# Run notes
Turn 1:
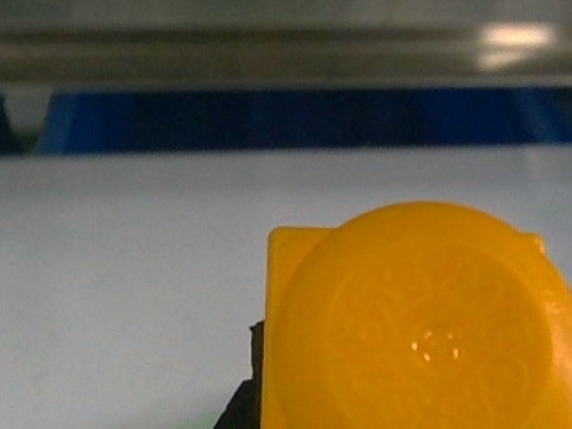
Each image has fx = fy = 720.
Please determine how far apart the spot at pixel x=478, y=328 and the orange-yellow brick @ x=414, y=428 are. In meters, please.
approximately 0.011 m

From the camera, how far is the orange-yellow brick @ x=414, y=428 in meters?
approximately 0.064 m

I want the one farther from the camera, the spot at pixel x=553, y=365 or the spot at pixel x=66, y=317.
the spot at pixel x=66, y=317

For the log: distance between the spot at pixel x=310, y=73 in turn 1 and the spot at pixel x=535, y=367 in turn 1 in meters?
approximately 0.267 m

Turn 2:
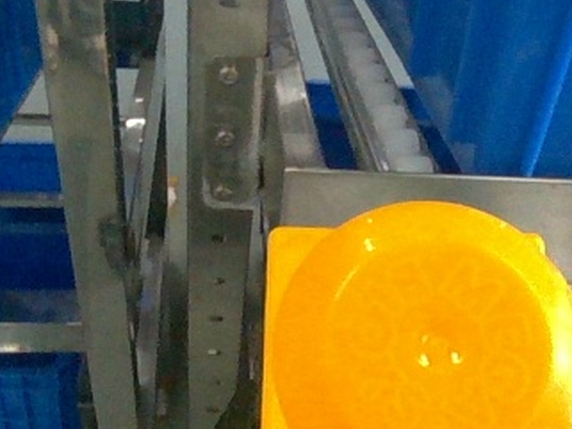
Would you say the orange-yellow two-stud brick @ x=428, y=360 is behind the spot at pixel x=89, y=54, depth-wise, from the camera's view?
nope

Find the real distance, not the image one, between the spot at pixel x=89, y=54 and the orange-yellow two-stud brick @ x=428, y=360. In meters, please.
approximately 0.401 m

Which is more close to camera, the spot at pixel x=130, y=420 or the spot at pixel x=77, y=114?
the spot at pixel x=77, y=114

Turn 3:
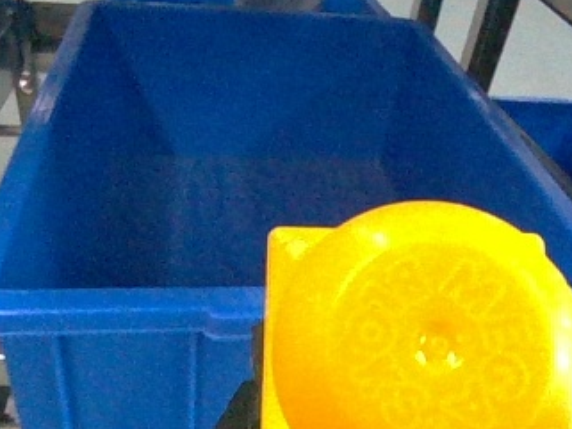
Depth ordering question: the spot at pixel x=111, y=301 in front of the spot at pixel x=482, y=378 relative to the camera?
nope

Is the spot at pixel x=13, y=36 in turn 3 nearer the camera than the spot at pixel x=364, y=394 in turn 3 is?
nope

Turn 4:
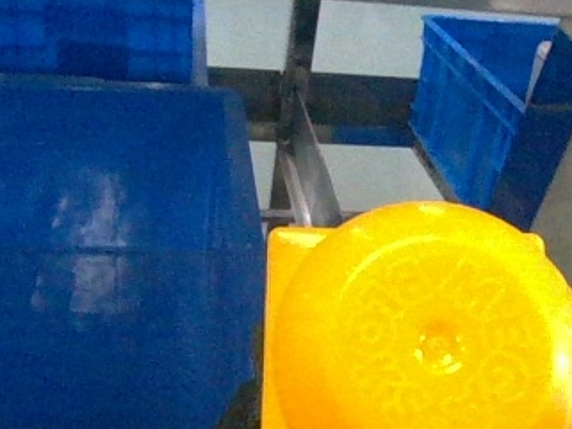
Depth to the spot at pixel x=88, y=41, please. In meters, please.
approximately 1.028 m

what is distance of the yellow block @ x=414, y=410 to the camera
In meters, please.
approximately 0.061 m

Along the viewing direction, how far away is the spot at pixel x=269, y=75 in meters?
approximately 1.074 m

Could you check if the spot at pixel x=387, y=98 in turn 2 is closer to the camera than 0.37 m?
nope

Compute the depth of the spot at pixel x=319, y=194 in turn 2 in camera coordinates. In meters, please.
approximately 0.366 m

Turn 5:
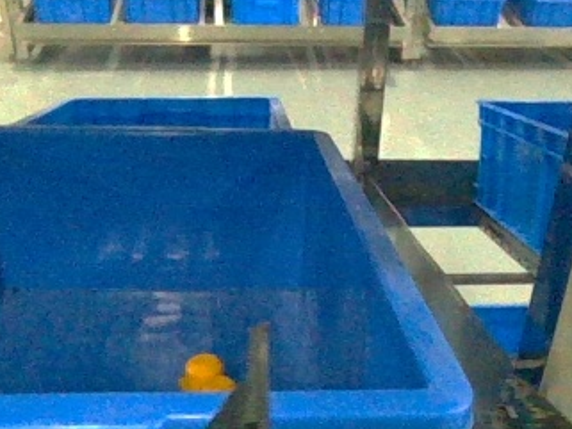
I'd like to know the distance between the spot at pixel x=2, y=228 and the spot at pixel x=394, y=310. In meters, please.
approximately 0.503 m

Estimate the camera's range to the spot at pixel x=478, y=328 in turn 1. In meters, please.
approximately 0.066 m

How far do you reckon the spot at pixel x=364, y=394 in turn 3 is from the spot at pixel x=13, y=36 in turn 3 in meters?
approximately 1.173 m

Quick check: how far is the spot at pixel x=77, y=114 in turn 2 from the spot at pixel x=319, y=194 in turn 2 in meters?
approximately 0.180 m

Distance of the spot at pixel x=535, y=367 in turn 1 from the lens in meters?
approximately 0.065 m

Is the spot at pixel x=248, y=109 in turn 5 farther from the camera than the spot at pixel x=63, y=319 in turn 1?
yep

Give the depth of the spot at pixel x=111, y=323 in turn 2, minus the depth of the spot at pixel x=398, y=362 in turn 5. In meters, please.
0.266 m

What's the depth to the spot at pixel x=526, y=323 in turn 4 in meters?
approximately 0.064 m

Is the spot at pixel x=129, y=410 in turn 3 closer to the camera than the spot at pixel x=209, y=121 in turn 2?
yep

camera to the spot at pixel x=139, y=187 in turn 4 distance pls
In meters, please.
approximately 0.663 m

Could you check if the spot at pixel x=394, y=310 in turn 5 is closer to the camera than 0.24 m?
nope

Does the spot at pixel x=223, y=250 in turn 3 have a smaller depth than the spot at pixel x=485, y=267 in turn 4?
nope

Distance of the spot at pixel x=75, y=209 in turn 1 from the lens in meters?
approximately 0.379 m

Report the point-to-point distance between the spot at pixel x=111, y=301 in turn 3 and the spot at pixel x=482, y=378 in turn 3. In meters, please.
approximately 0.296 m

